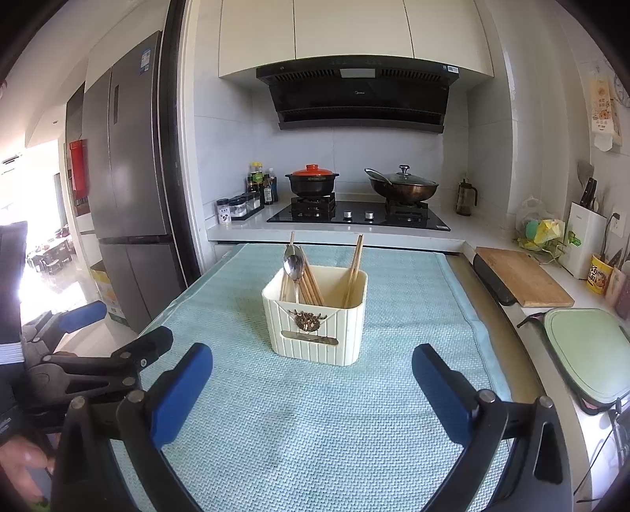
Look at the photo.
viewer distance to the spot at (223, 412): 31 centimeters
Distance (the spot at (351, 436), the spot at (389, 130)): 138 centimeters
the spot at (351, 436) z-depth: 28 centimeters
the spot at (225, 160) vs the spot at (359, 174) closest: the spot at (225, 160)
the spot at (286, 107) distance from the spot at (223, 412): 131 centimeters
